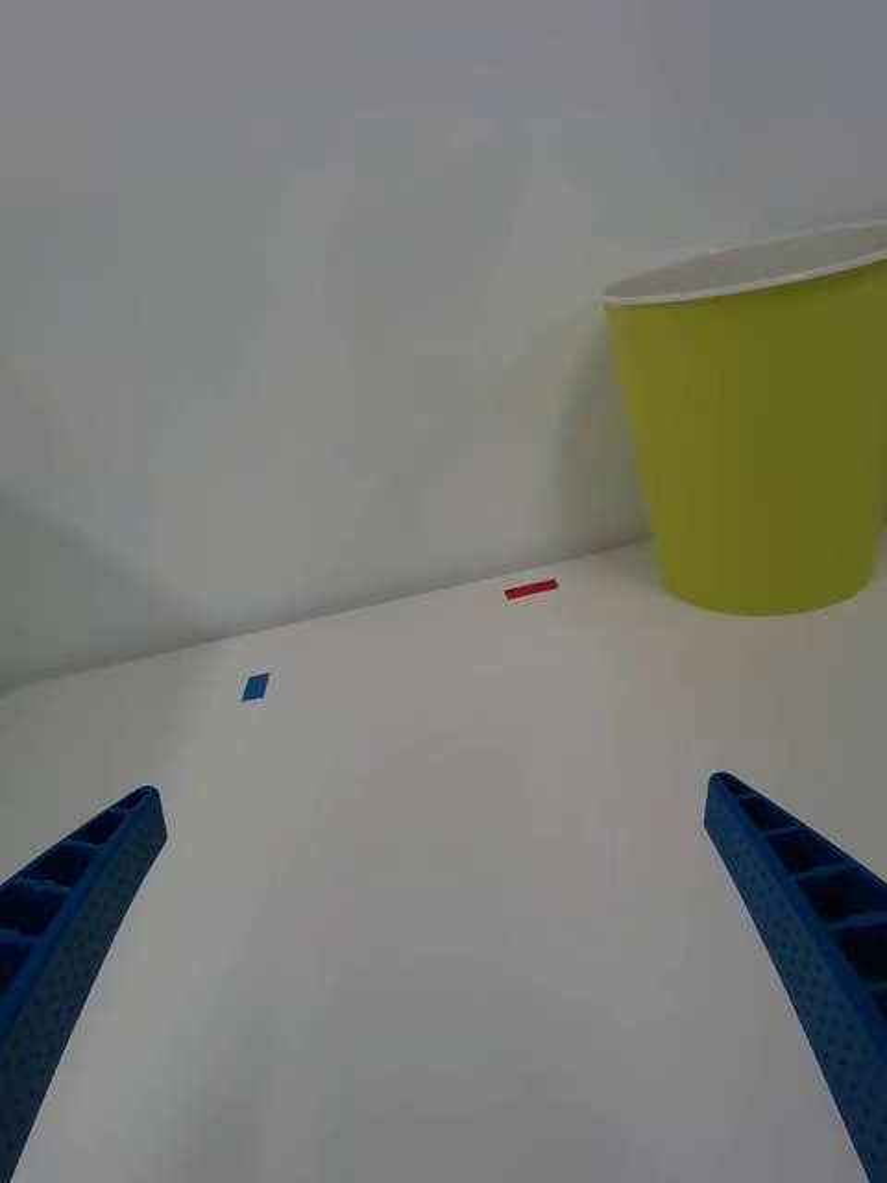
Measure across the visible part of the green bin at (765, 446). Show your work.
Physical size ≈ 28.4 cm
Opposite edges: (742, 250), (802, 611)
Size in pixels = sqrt((802 - 742)^2 + (611 - 250)^2) = 366 px
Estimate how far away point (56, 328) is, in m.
0.56
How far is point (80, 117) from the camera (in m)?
0.50
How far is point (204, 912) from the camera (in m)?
0.39
